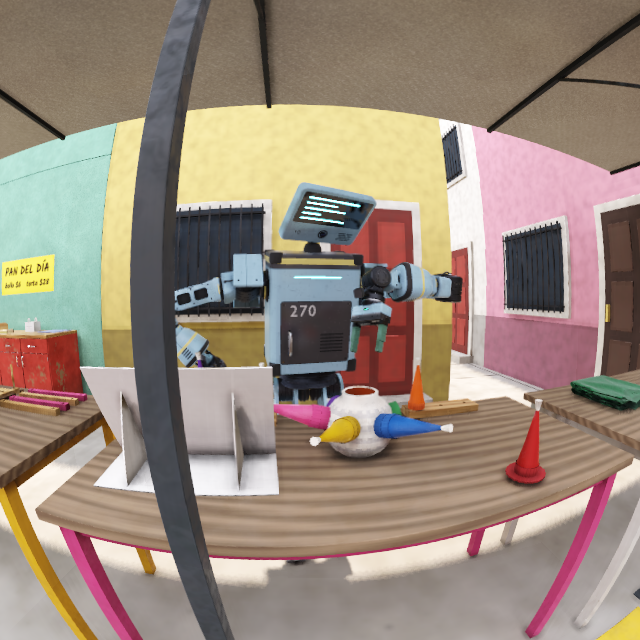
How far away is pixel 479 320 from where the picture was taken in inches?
211.22

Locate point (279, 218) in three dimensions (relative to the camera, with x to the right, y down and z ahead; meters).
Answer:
(-0.422, -1.057, 3.296)

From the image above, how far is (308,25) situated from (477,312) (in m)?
5.401

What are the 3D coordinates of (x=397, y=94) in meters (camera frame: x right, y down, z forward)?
(0.460, -1.337, 1.595)

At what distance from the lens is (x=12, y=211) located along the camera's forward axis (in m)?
2.912

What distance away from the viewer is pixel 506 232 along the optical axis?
435.3 cm

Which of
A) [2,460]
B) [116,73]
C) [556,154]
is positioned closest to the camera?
[2,460]

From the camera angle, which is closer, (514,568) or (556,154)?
(514,568)

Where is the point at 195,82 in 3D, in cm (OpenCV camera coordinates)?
(-68.8, -131.2, 139.5)

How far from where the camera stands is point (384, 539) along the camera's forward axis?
45.9cm

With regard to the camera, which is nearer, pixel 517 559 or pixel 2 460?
pixel 2 460

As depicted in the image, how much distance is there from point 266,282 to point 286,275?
82 mm

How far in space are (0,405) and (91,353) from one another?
2.872 meters

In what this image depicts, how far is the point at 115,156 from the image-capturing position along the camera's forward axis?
3.053m

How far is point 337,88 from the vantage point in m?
1.566

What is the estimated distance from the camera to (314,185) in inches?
39.11

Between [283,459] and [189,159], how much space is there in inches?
136.86

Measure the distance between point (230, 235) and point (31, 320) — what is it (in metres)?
2.911

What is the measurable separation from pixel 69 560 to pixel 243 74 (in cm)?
262.4

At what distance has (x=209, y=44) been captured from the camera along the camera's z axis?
1.100 meters

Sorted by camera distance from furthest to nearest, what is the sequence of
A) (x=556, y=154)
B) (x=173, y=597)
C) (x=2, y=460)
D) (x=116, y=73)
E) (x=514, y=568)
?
(x=556, y=154) > (x=116, y=73) > (x=514, y=568) > (x=173, y=597) > (x=2, y=460)

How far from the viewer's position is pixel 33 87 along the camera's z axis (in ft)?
3.196

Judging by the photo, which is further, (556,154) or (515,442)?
(556,154)
